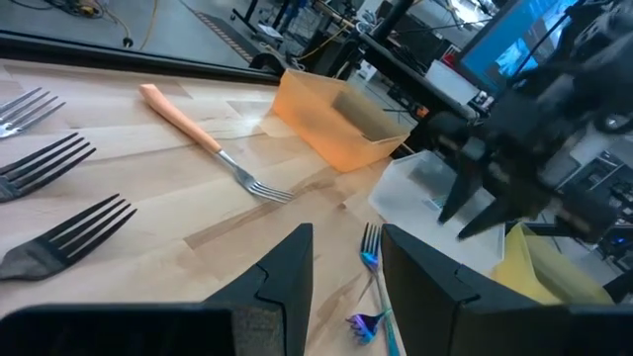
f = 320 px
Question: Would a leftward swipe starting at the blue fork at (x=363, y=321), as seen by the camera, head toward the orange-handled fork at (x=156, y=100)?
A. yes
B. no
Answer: A. yes

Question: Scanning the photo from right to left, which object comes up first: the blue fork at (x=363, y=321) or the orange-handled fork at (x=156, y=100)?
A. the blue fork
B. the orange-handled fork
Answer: A. the blue fork

